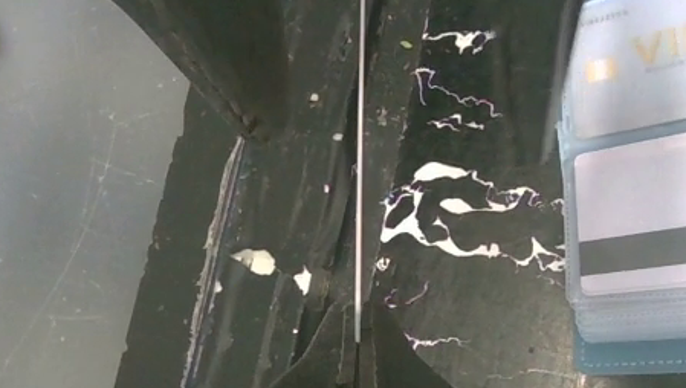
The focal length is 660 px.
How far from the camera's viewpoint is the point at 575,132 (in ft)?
0.832

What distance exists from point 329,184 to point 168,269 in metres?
0.110

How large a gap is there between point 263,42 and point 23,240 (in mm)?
404

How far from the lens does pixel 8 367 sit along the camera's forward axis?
442 mm

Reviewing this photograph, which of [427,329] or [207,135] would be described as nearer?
[427,329]

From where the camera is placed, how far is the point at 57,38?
0.518 meters

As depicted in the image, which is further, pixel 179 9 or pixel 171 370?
pixel 171 370

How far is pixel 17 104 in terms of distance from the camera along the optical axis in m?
0.526

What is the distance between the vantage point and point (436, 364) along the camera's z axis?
0.272m

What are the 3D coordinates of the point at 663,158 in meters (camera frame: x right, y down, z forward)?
(0.112, -0.012, 0.226)

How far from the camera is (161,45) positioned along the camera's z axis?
111 mm

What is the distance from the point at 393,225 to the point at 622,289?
0.113 m

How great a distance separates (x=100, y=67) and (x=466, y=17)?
0.910 ft

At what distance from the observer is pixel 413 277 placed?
11.41 inches

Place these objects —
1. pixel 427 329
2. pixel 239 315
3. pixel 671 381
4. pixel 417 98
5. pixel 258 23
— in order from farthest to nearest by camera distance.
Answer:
pixel 239 315 > pixel 417 98 > pixel 427 329 > pixel 671 381 > pixel 258 23

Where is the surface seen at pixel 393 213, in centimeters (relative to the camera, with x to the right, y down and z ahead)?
(2.3, 0.9, 30.4)

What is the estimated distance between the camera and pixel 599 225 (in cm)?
22.9

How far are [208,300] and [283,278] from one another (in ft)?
0.160

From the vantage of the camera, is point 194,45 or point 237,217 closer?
point 194,45

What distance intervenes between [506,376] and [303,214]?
0.441ft

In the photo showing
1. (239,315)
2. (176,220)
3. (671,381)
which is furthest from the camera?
(176,220)

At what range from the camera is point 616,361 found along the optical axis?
224mm

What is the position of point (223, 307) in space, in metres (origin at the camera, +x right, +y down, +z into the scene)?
(-0.063, 0.060, 0.350)
